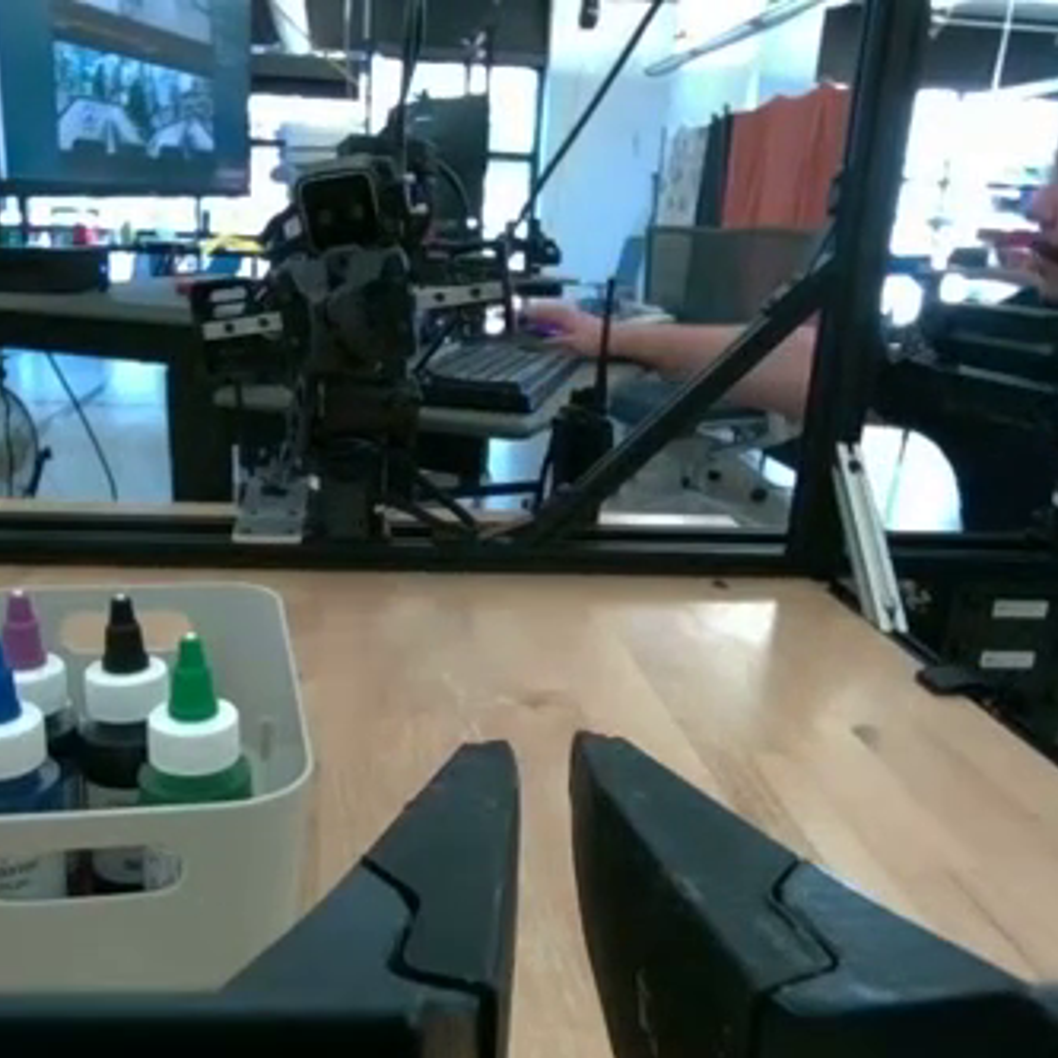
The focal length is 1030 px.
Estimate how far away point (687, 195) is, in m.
4.44
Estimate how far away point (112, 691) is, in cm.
32.4
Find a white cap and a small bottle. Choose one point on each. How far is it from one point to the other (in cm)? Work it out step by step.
White cap: at (192, 748), depth ≈ 29.9 cm
Small bottle: at (1, 773), depth ≈ 29.6 cm
Difference across the image ≈ 5.5 cm
Depth difference = 29.9 − 29.6 = 0.3 cm
Total distance = √(difference across the image² + depth difference²) = √(5.5² + 0.3²) = 5.5 cm
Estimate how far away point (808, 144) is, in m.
3.66
